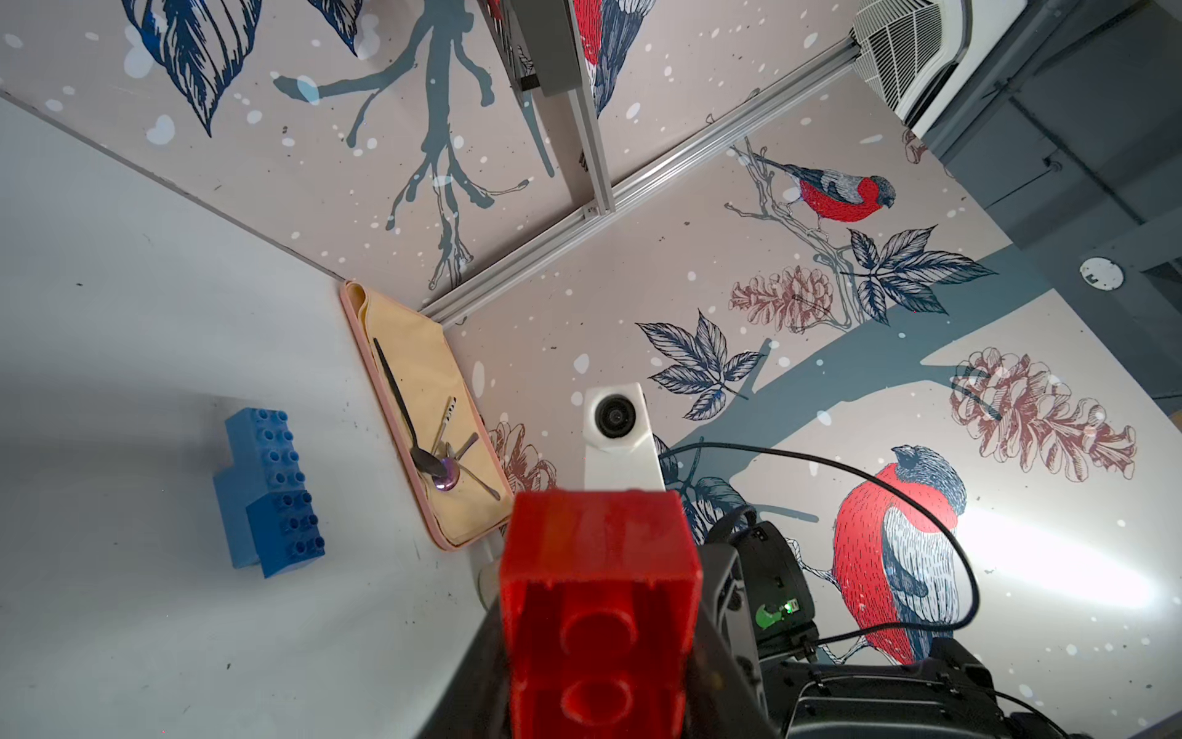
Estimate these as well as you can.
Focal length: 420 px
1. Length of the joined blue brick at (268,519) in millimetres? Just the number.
111
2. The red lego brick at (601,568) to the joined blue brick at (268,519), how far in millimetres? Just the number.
312
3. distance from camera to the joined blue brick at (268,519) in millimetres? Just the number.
279
